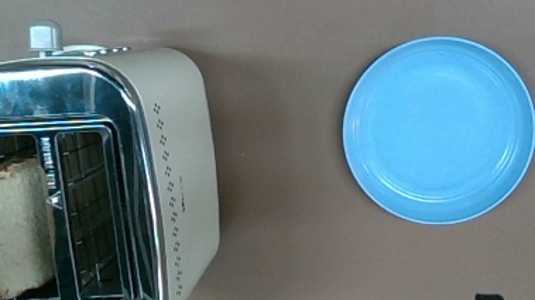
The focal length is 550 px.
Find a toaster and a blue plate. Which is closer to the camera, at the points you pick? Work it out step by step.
Toaster: pixel (112, 119), depth ≈ 40.7 cm
Blue plate: pixel (438, 123), depth ≈ 57.9 cm
Comparison: 40.7 < 57.9
Answer: toaster
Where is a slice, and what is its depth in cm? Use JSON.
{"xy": [2, 220], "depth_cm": 39.7}
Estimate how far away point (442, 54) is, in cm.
56.3
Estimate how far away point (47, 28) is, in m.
0.450
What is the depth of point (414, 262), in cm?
61.2
